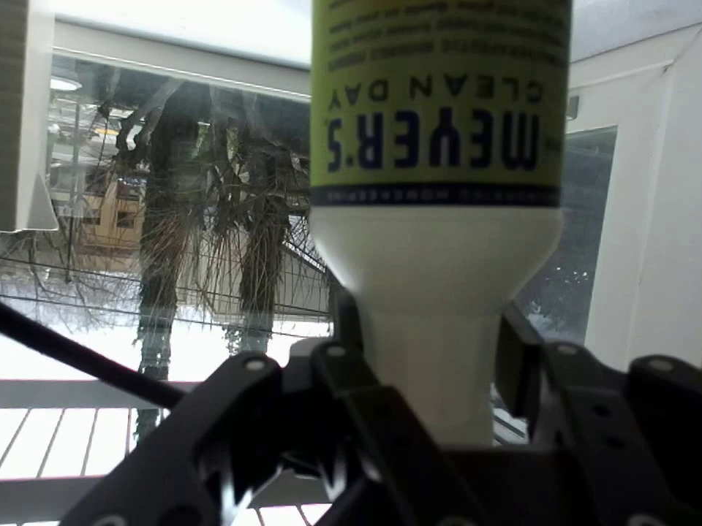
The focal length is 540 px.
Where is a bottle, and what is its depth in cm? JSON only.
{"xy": [439, 74], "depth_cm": 11.1}
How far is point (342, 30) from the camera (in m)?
0.12
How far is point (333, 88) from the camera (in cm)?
12.4
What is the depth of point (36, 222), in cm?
33.8
